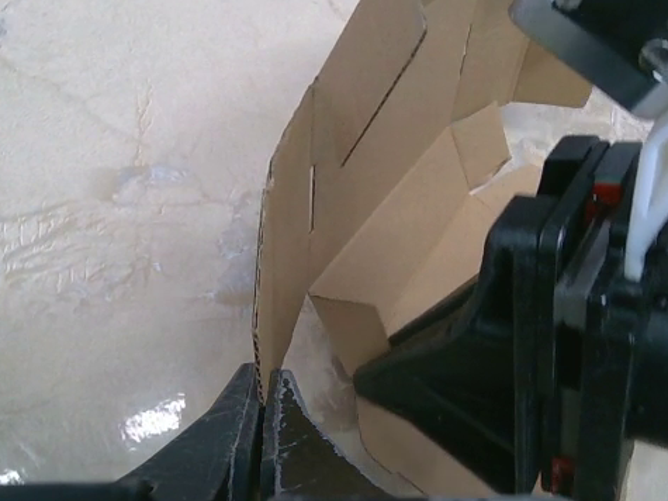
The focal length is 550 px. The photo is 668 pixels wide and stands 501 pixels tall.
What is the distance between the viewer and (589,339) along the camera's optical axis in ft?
0.417

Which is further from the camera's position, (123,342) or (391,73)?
(123,342)

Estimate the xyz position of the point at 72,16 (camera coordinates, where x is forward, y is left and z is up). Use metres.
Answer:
(0.336, 0.161, 0.144)

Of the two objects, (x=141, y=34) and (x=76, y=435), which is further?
(x=141, y=34)

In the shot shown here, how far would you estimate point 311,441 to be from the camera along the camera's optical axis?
0.299ft

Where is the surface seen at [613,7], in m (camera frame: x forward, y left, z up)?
(0.111, -0.053, 0.046)

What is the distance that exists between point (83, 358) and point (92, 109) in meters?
0.147

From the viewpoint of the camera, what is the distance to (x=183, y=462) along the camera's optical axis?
8.0 centimetres

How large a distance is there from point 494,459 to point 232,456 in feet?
0.430

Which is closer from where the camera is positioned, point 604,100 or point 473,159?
point 473,159

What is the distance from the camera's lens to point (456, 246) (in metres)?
0.349

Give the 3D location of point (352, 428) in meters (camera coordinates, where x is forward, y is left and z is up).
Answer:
(0.279, -0.009, -0.092)

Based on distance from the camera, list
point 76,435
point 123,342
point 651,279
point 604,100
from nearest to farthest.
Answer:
point 651,279 < point 76,435 < point 123,342 < point 604,100

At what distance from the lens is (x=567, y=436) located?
0.518 feet

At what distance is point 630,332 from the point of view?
12.1 cm

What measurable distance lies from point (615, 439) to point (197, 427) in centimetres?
10.6

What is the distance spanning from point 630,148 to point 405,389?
10.8 centimetres

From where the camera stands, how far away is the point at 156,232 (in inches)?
11.49

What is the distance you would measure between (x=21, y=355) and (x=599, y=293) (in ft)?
0.792

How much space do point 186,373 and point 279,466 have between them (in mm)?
199

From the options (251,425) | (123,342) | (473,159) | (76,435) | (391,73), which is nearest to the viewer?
(251,425)

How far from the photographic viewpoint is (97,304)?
0.265 meters

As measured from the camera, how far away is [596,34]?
0.115 metres
